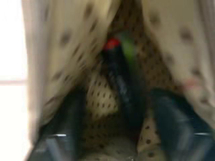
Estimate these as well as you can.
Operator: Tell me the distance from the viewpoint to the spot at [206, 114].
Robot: 53 millimetres
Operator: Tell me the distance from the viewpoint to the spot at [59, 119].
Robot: 57 millimetres
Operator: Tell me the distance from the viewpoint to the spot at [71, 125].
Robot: 56 millimetres
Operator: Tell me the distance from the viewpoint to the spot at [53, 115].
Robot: 59 millimetres
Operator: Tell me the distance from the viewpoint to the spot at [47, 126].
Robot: 55 millimetres
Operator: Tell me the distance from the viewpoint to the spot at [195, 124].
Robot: 52 millimetres
